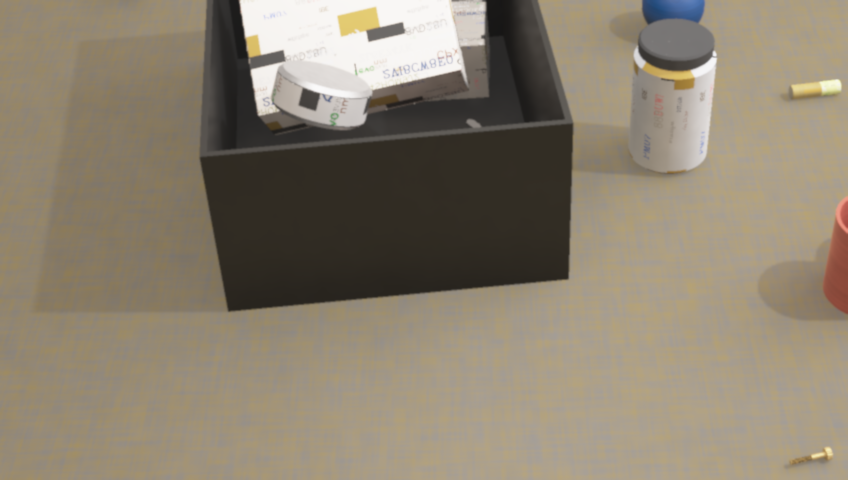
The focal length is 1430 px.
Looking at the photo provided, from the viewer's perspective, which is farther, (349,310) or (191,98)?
(191,98)

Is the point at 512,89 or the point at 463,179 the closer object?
the point at 463,179

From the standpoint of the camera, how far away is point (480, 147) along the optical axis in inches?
45.41

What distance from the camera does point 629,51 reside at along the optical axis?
1.524 m

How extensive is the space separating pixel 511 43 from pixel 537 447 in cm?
51.8

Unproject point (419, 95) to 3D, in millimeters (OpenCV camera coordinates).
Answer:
(-4, -134, 1327)

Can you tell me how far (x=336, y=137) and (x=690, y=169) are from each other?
0.349 meters

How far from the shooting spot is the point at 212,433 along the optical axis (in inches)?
44.83

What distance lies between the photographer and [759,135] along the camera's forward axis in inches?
55.22

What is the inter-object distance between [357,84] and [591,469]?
39.4 cm

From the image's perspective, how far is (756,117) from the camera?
142.5 centimetres

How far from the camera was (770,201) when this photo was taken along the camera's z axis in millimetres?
1325

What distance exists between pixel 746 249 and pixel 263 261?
42.9 cm

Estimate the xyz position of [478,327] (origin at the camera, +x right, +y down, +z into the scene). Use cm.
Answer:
(4.6, 7.5, 121.6)

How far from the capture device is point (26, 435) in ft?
3.759

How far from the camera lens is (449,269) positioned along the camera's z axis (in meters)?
1.236

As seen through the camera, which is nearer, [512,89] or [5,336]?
[5,336]

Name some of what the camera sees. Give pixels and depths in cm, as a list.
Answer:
- can [321, 95]: 120.7 cm
- jar [671, 95]: 129.7 cm
